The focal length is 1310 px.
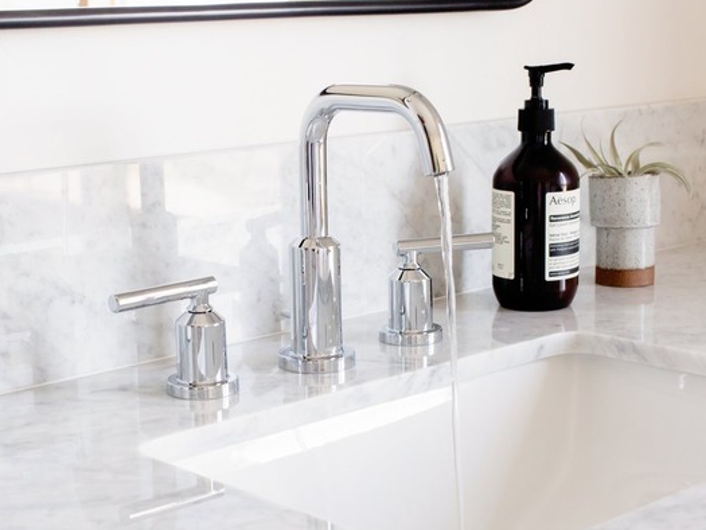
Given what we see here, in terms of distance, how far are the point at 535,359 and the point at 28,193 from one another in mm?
485

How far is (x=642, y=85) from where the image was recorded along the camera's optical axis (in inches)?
62.8

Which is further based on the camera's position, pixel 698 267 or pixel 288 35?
pixel 698 267

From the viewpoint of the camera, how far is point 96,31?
1092 millimetres

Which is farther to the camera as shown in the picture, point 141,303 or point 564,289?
point 564,289

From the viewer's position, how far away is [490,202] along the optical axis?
1409 mm

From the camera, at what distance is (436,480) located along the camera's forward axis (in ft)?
3.70

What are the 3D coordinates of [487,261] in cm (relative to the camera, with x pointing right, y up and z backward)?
(15, 0, -143)

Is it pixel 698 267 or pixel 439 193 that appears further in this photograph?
pixel 698 267

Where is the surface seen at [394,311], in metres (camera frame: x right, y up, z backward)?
(0.04, -0.04, -1.20)

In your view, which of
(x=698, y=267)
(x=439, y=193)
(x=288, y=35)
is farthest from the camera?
(x=698, y=267)

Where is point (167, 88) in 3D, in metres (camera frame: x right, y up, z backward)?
(-0.16, 0.15, -1.14)

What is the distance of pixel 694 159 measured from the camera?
1647 mm

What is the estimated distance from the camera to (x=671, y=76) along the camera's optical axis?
5.36 ft

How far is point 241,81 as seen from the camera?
120 cm

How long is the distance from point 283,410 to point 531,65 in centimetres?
61

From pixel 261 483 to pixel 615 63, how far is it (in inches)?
30.6

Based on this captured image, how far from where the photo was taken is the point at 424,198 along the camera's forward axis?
4.42ft

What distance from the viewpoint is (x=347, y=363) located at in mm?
1131

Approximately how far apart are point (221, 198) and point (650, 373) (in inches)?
16.4

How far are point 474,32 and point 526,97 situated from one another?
10 cm

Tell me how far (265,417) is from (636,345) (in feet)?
1.22

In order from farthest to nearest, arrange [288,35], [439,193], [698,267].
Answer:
[698,267]
[288,35]
[439,193]
